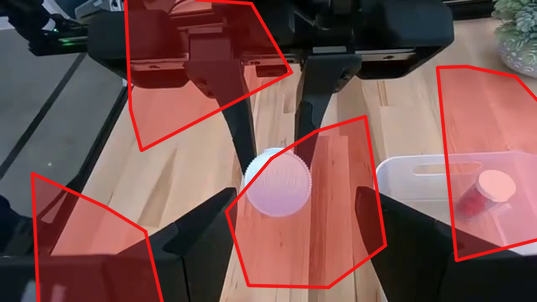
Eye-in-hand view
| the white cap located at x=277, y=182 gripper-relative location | left by 9 millimetres / up by 8 millimetres / back by 2 millimetres |
